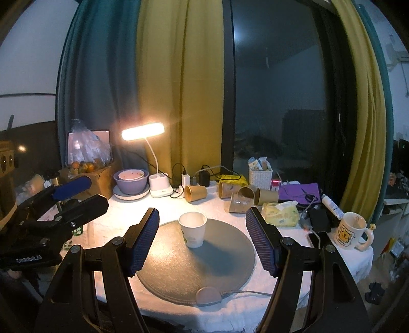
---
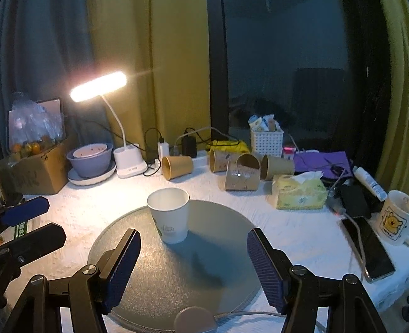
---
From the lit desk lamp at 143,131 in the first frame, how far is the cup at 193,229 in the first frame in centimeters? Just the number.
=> 36.5
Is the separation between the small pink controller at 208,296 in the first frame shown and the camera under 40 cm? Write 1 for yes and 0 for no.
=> 1
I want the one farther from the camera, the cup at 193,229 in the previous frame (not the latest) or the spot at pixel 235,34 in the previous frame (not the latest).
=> spot at pixel 235,34 in the previous frame (not the latest)
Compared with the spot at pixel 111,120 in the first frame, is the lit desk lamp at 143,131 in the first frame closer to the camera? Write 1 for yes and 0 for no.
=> 1
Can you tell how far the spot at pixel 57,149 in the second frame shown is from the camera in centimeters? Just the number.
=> 48.0
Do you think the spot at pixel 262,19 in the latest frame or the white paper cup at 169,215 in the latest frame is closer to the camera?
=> white paper cup at 169,215 in the latest frame
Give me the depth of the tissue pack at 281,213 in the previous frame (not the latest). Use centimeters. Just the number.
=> 43.6
